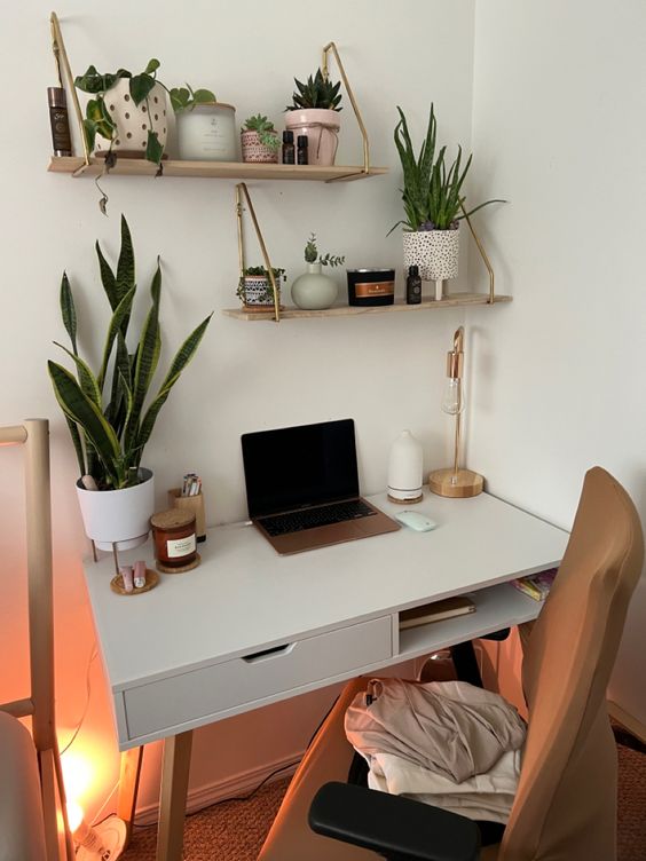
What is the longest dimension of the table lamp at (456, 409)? Lengthwise, the table lamp at (456, 409) comes in at around 0.48 m.
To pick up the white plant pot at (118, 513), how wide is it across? The white plant pot at (118, 513) is roughly 0.20 m across.
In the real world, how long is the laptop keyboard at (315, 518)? At its longest, the laptop keyboard at (315, 518) measures roughly 0.30 m.
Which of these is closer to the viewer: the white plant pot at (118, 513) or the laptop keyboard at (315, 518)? Of the white plant pot at (118, 513) and the laptop keyboard at (315, 518), the shallower in depth is the white plant pot.
